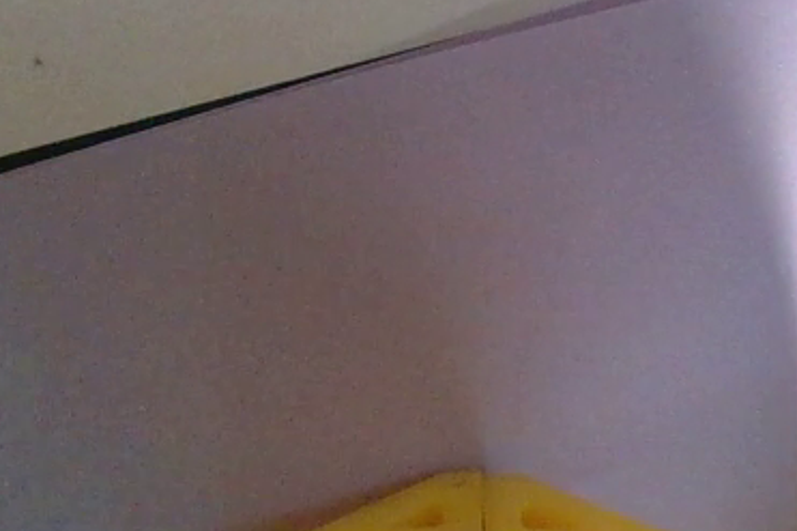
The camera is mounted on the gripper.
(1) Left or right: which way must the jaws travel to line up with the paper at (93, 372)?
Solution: left
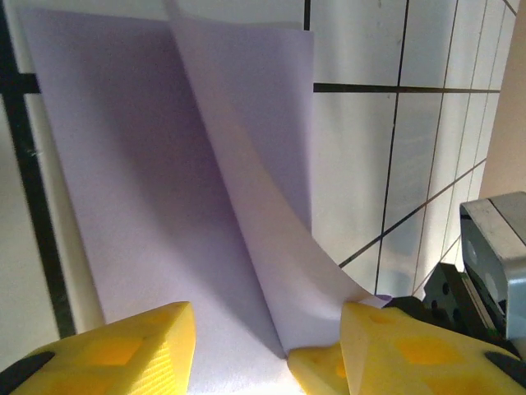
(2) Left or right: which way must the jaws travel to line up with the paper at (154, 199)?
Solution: left
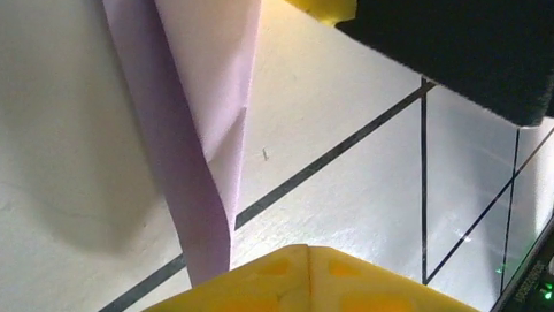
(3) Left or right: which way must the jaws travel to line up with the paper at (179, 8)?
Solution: left
